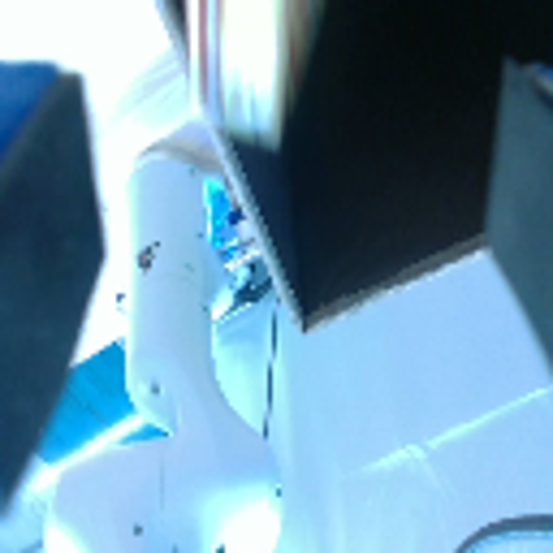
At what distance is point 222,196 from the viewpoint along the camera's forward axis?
0.81 m

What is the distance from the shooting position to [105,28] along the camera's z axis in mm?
654

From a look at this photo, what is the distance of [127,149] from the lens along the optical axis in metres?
0.75

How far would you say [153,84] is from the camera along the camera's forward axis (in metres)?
0.70

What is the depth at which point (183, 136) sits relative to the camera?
0.75 metres

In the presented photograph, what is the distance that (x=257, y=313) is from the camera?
0.96 meters

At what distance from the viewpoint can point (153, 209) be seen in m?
0.72

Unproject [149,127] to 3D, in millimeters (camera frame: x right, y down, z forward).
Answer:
(-176, -152, 735)

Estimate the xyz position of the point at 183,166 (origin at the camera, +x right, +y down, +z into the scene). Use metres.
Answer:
(-0.134, -0.117, 0.764)

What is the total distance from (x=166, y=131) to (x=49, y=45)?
0.532ft

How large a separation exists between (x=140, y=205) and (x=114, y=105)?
0.10 metres

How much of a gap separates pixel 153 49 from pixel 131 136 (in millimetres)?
103

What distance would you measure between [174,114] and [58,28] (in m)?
0.16

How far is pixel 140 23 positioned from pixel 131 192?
0.574 feet

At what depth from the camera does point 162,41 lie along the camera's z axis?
0.67 metres

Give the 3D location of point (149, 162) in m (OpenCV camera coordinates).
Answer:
(-0.181, -0.120, 0.757)

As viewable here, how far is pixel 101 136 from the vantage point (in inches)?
28.86

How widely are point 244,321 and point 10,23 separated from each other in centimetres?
51.0
